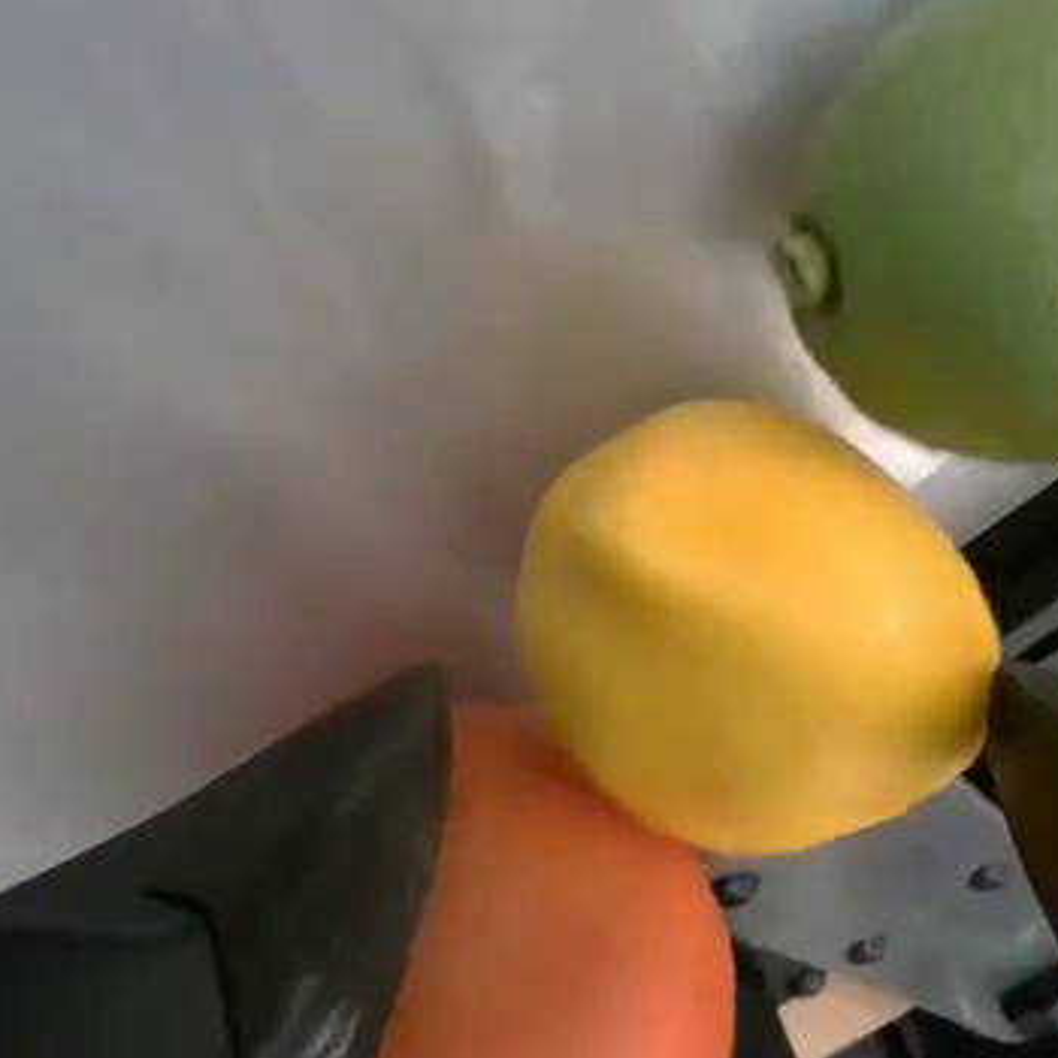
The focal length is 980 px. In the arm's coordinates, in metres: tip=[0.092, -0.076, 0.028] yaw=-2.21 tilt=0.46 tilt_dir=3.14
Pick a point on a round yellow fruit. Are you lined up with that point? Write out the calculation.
Round yellow fruit: at (754, 624)
Where the gripper would land: (719, 709)
Error right in the picture: about 0.000 m
Error up in the picture: about 0.019 m
Picture right, in the arm's axes = (cos(yaw), sin(yaw)) = (cos(-2.21), sin(-2.21)) = (-0.597, -0.803)
Picture up, in the arm's axes = (-sin(yaw), cos(yaw)) = (0.803, -0.597)
Move = error right * picture right + error up * picture up = 0.000 * (-0.597, -0.803) + 0.019 * (0.803, -0.597) = (0.015, -0.011) m
Target = tip + move = (0.092, -0.076) + (0.015, -0.011) = (0.107, -0.087) m
Distance to move = sqrt(0.015^2 + (-0.011)^2) = 0.019 m
Lined up (within 0.02 m)? 0.019 < 0.02, so yes
